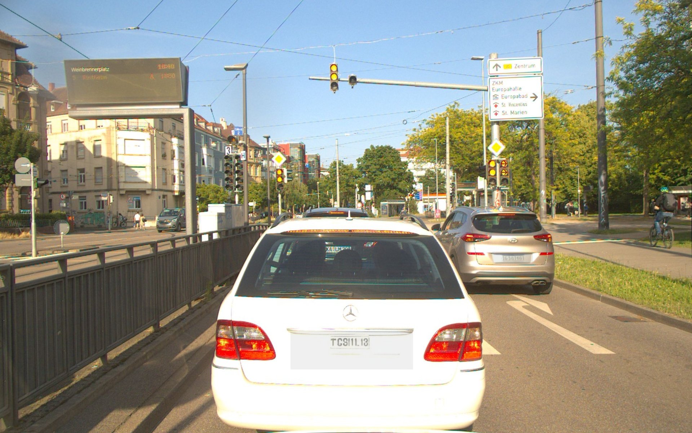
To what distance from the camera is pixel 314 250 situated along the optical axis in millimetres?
3920

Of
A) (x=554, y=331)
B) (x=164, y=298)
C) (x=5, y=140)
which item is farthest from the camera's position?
(x=5, y=140)

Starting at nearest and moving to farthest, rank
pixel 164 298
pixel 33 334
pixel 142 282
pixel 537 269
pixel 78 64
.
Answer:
1. pixel 33 334
2. pixel 142 282
3. pixel 164 298
4. pixel 78 64
5. pixel 537 269

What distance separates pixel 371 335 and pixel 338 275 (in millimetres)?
371

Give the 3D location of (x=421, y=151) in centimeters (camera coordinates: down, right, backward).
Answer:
(-713, 850, -7039)

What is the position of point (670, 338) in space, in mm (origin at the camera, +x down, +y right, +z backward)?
(1497, 3989, -7274)

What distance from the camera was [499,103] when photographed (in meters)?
19.0

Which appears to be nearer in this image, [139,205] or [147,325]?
[147,325]

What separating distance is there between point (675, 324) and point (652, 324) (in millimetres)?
334

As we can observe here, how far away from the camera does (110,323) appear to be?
5025 millimetres

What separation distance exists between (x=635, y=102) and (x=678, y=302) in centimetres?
1665

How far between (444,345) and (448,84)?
16794mm

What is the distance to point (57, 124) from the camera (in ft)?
255

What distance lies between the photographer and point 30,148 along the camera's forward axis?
134ft

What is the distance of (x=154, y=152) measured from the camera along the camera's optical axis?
75.7 meters

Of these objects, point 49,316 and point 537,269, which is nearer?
point 49,316

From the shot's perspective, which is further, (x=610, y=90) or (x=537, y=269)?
(x=610, y=90)

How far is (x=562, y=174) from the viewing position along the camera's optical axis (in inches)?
2732

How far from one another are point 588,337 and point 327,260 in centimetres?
508

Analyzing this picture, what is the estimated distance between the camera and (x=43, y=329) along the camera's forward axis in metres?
3.93

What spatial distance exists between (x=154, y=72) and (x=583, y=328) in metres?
6.86

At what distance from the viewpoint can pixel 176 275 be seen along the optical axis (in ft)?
23.3

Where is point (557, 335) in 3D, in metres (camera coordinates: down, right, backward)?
(1.49, 2.63, -7.43)
